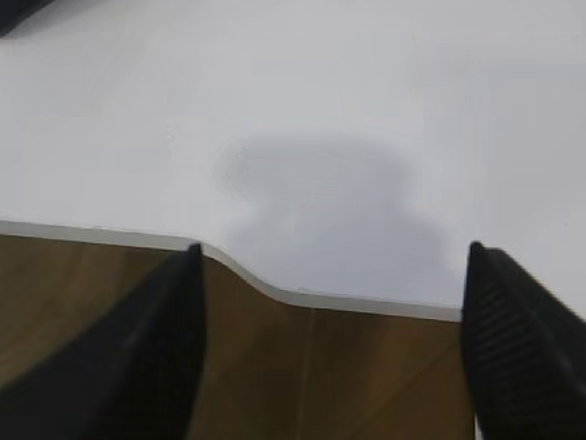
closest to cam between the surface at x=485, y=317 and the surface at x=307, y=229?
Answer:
the surface at x=485, y=317
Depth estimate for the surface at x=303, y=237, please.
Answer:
35.3 cm
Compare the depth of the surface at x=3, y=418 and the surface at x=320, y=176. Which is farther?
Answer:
the surface at x=320, y=176
